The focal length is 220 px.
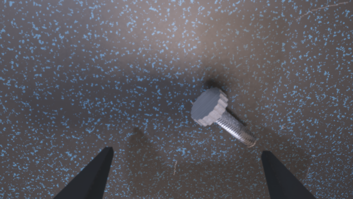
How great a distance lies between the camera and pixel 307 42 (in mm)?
135

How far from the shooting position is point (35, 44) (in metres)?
0.118

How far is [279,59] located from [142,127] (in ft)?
0.321

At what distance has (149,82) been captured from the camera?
135 mm

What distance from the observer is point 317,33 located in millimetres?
132

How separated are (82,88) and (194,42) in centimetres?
7.1

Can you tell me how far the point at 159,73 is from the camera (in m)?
0.133

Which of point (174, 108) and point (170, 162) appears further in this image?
point (170, 162)

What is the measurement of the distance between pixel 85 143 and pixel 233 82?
10.7cm

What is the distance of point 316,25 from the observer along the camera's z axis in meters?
0.130

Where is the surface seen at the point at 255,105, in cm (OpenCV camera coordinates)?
(5.4, 0.4, 15.2)

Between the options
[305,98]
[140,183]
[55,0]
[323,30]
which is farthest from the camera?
[140,183]

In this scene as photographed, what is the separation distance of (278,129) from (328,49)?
0.204ft

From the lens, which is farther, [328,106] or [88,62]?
[328,106]

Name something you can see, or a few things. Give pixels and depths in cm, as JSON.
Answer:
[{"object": "bolt", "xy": [214, 109], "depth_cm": 12.1}]

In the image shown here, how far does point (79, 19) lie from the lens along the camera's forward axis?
0.114 metres

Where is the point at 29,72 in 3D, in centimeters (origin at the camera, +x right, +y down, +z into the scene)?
(-8.2, -1.5, 12.4)

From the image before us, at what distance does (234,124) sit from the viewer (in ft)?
0.453
